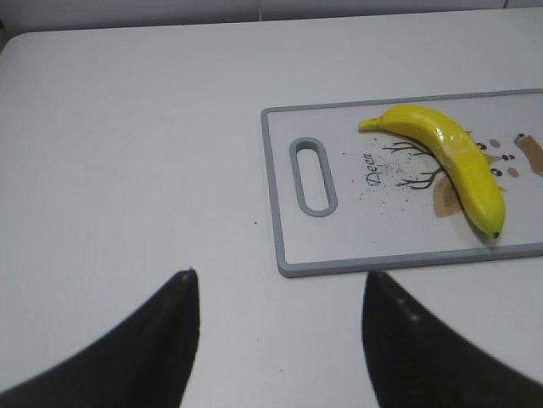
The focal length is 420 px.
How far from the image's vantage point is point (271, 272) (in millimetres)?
380

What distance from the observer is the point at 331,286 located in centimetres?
37.2

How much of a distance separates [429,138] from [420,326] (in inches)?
15.64

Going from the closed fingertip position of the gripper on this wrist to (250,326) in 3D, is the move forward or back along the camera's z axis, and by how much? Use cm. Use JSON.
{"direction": "forward", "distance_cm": 22.9}

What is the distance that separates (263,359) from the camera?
13.10 inches

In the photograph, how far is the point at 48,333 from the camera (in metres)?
0.347

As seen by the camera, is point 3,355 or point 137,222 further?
point 137,222

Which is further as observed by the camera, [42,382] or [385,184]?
[385,184]

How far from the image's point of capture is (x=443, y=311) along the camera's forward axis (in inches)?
14.05

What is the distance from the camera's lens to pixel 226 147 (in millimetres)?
480

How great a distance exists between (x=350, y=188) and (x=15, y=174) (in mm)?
361

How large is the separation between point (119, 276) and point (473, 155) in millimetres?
358

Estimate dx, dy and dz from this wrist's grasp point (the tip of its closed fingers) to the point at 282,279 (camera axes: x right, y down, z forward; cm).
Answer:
(0.6, 4.7, 25.6)

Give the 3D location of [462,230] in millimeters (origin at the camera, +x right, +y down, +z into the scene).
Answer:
(180, 38, 401)

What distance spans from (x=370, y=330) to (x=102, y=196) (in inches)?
15.14

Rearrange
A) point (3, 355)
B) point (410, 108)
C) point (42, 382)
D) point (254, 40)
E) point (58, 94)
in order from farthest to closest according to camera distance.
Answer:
point (254, 40) → point (58, 94) → point (410, 108) → point (3, 355) → point (42, 382)

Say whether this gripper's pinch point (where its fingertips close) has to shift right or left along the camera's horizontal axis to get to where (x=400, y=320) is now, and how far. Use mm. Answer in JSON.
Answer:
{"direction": "right", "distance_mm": 25}

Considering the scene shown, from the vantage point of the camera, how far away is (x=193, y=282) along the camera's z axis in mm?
112

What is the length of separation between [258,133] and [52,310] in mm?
276

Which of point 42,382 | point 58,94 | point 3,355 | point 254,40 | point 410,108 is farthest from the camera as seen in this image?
point 254,40

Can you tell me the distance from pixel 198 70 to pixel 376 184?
0.298 m

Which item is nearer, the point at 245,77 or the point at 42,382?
the point at 42,382

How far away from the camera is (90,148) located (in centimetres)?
48.0

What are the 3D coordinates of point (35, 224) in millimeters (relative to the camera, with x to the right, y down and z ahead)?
(-236, 33, 414)

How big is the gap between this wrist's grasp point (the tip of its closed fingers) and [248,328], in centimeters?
24.3

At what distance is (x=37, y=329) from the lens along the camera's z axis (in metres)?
0.349

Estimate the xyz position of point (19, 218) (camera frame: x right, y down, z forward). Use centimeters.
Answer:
(-25.5, 2.7, 42.0)
